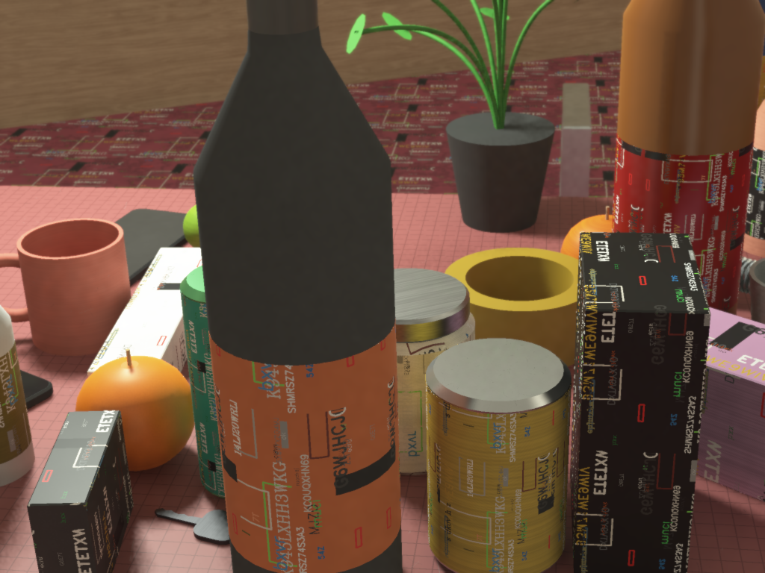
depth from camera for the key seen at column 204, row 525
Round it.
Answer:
The distance between the lens and the key seen at column 204, row 525 is 70 cm.
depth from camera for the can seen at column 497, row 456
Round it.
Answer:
The distance between the lens and the can seen at column 497, row 456 is 61 cm.
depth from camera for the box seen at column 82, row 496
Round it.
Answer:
The distance between the lens and the box seen at column 82, row 496 is 62 cm.
